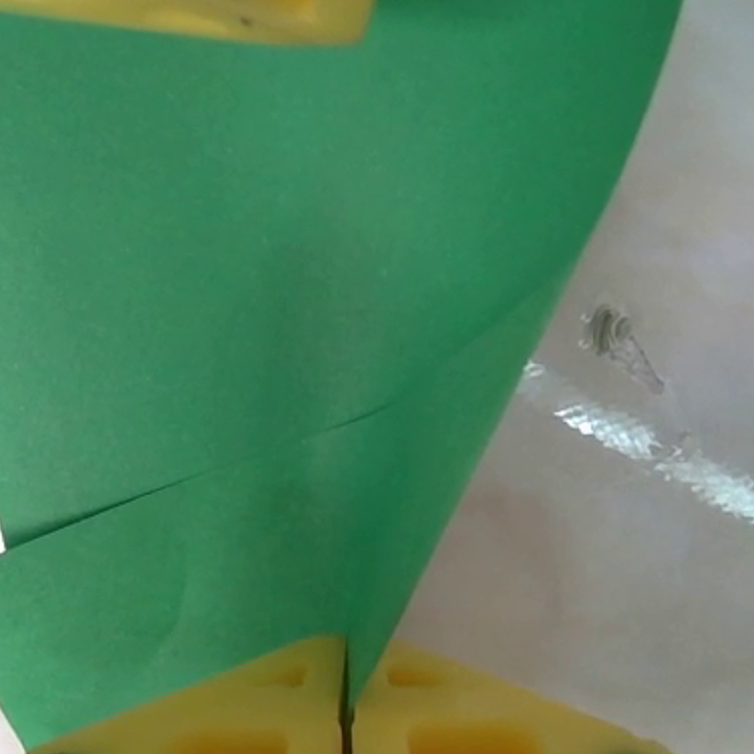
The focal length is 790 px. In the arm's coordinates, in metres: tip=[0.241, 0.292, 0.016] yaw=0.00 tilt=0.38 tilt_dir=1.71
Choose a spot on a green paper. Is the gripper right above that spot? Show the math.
Green paper: at (250, 280)
Going straight down, the gripper lands at: (354, 642)
Offset right in the image ≈ -0.012 m
Offset up in the image ≈ 0.046 m
Image right, in the arm's axes = (cos(yaw), sin(yaw)) = (cos(0.00), sin(0.00)) = (1.000, 0.000)
Image up, in the arm's axes = (-sin(yaw), cos(yaw)) = (0.000, 1.000)
Move = offset right × image right + offset up × image up = -0.012 × (1.000, 0.000) + 0.046 × (0.000, 1.000) = (-0.012, 0.046) m
New position = tip + move = (0.241, 0.292) + (-0.012, 0.046) = (0.229, 0.338) m
Length of the move = √((-0.012)² + 0.046²) = 0.048 m
Lined up (within 0.02 m)? 0.048 ≥ 0.02, so no
